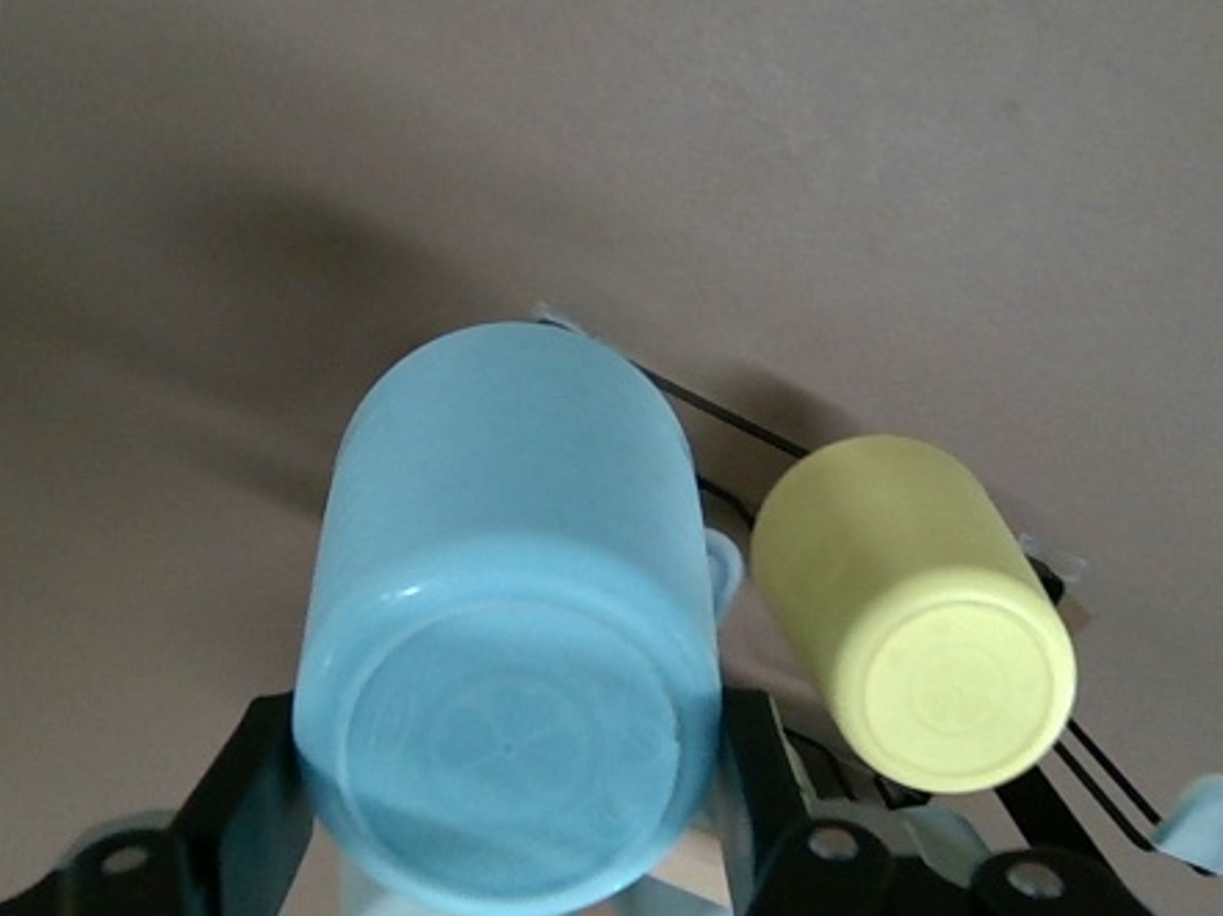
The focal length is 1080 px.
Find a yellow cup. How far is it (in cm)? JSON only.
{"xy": [920, 612], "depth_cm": 25.7}
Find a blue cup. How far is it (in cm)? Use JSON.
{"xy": [504, 629], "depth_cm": 13.4}
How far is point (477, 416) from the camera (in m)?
0.17
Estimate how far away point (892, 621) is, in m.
0.26
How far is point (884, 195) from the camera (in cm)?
38.2
